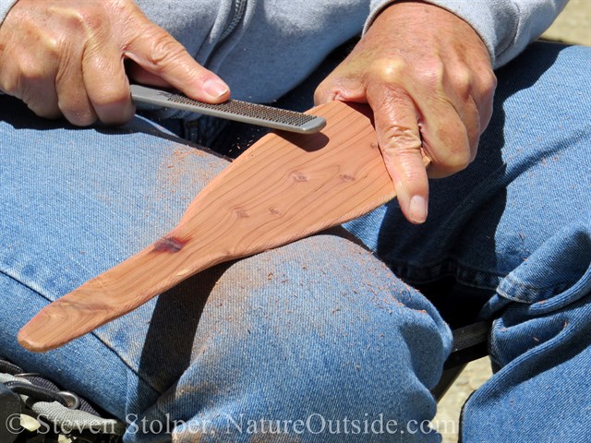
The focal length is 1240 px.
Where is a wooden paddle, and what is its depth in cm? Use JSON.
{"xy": [237, 218], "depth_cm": 71.6}
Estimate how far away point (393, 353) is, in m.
0.699
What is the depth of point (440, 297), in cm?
90.4
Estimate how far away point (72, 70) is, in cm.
78.6
